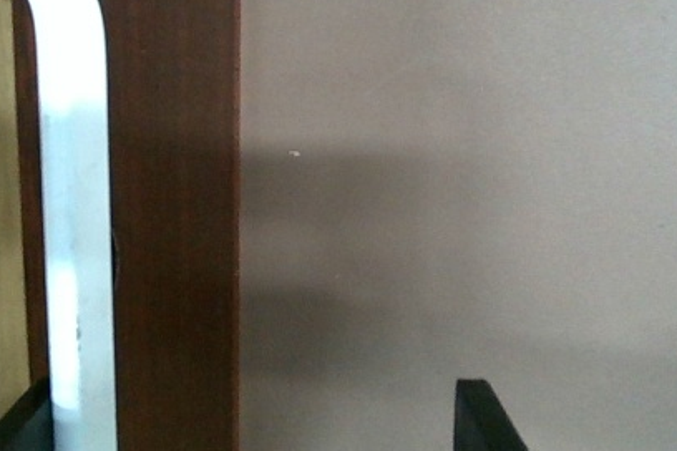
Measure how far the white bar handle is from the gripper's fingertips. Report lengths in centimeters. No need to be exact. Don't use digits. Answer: ten centimetres
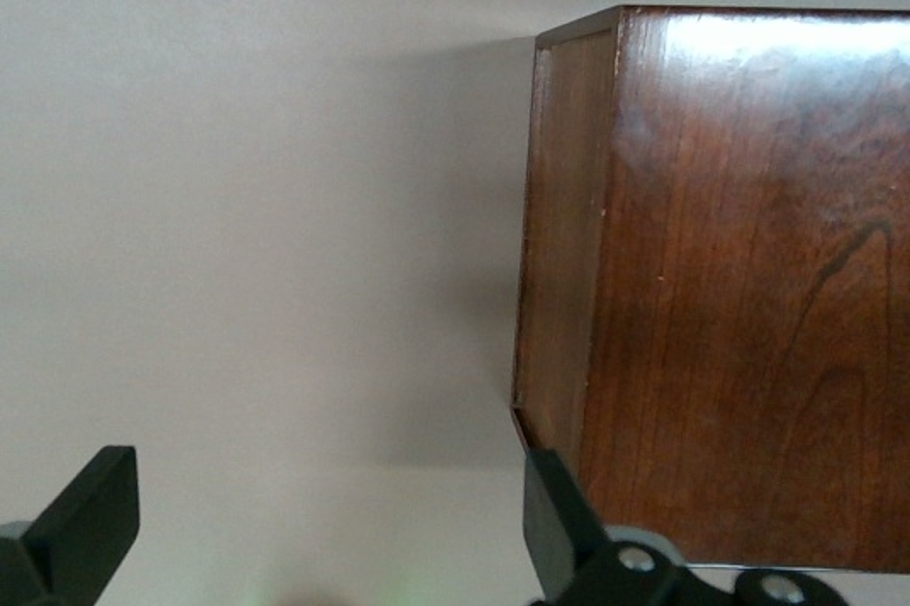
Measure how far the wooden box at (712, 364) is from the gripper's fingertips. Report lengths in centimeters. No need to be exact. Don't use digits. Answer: thirty-one centimetres
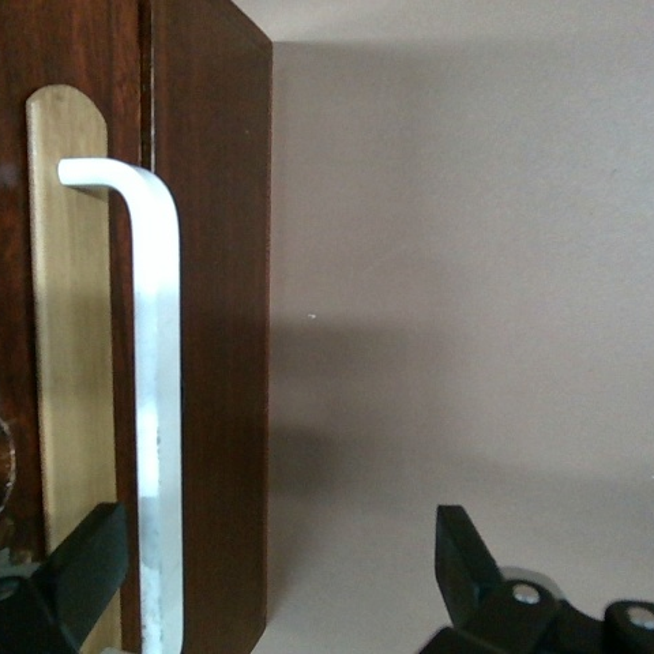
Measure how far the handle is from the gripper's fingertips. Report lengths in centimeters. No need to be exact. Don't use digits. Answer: eleven centimetres
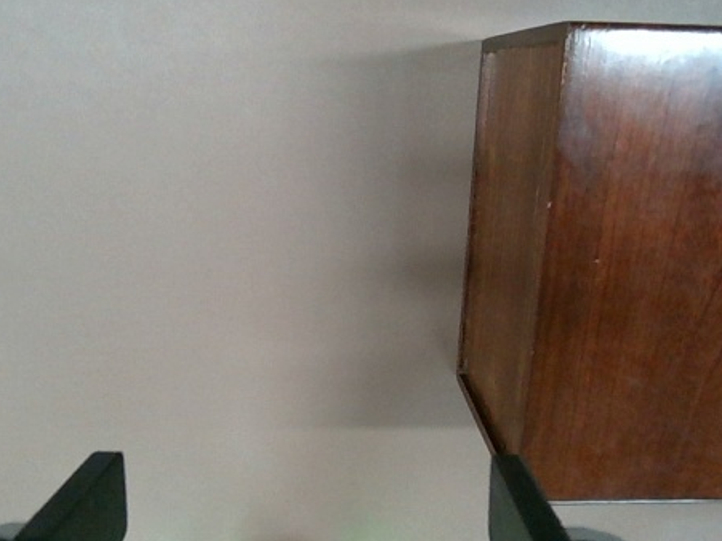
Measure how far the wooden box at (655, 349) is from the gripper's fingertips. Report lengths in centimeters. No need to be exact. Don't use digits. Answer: thirty-six centimetres
